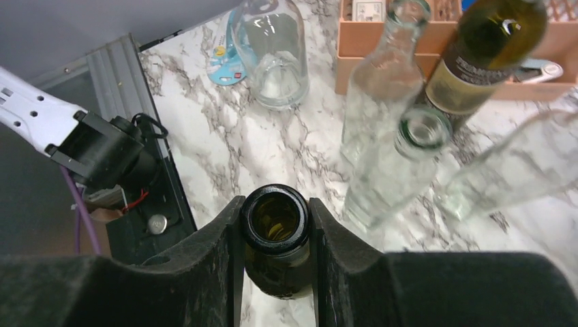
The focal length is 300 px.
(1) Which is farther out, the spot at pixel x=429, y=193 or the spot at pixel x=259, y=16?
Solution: The spot at pixel x=429, y=193.
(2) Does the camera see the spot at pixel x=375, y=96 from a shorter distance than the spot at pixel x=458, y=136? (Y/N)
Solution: Y.
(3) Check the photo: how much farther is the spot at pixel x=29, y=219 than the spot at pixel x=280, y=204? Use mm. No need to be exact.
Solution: 328mm.
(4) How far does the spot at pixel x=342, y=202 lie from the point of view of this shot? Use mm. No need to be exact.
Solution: 417mm.
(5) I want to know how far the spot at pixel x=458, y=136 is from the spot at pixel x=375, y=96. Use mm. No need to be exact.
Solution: 244mm.
